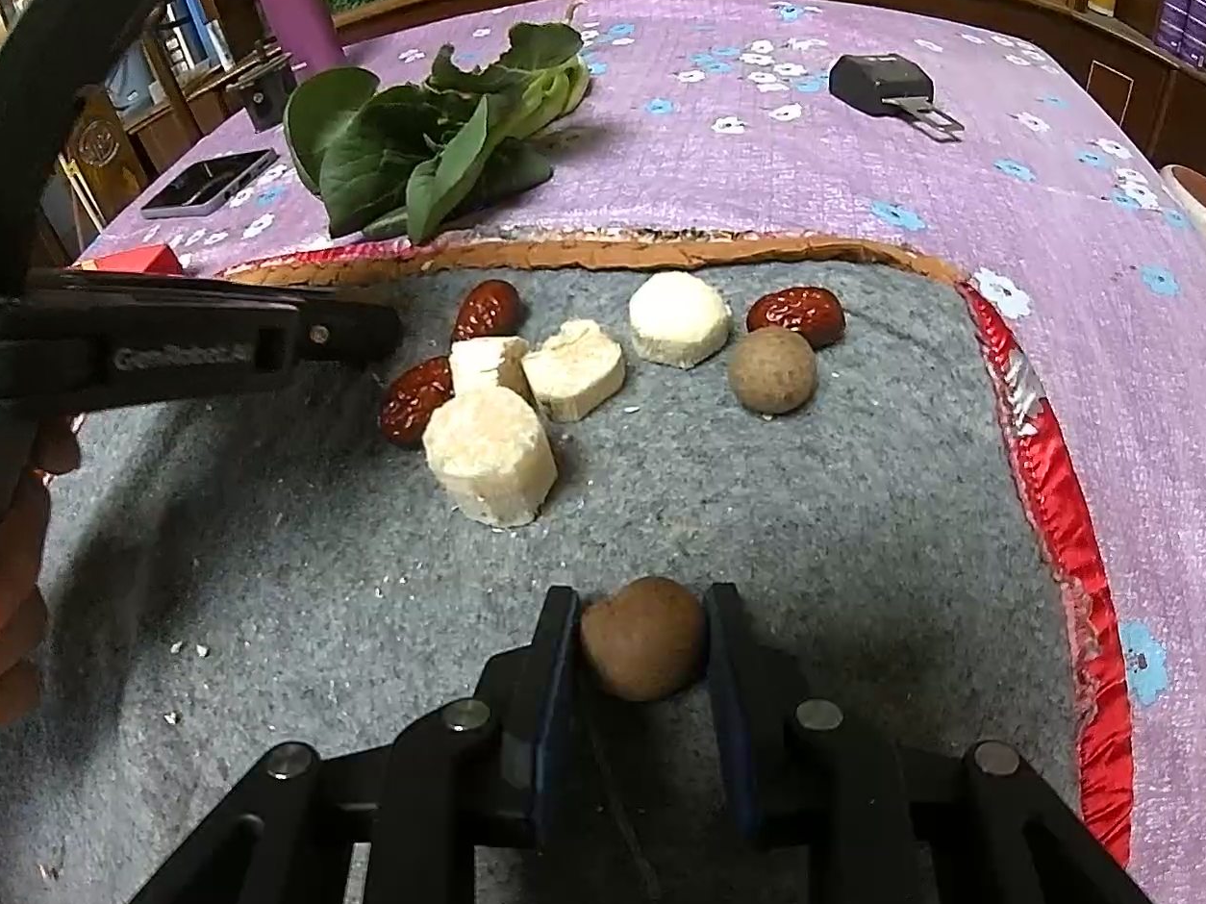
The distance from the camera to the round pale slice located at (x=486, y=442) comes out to 12.4 cm.
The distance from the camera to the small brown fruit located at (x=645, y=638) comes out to 10.2 cm.
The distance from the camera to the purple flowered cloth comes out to 26.9 cm.
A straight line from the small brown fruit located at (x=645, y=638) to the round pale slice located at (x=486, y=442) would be 5.3 cm long.
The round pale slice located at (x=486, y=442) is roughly 2.6 cm across.
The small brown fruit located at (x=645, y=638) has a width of 2.3 cm.
